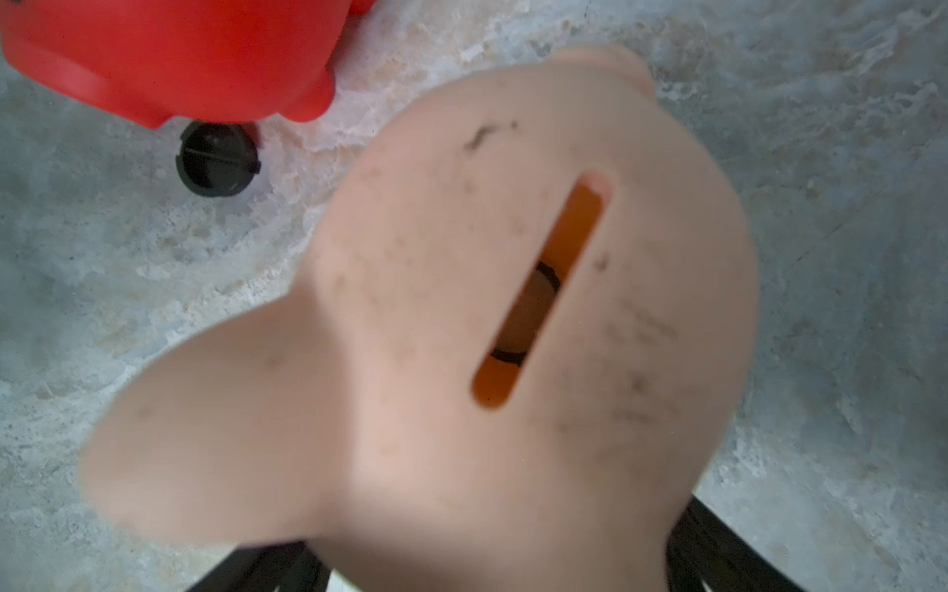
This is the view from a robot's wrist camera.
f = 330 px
**Question:** How far should you strafe to line up with the red piggy bank at (x=209, y=60) (cm)?
**Answer:** left 7.8

**Question:** Find how much the red piggy bank at (x=209, y=60) is above or below the end effector axis, per the wrist camera. Measure in cm.
**Answer:** up 10.1

**Question:** Quick check: fingertips to the red piggy bank at (x=209, y=60), along the approach axis, how far (cm)? Leave out the unit.
**Answer:** 4.8

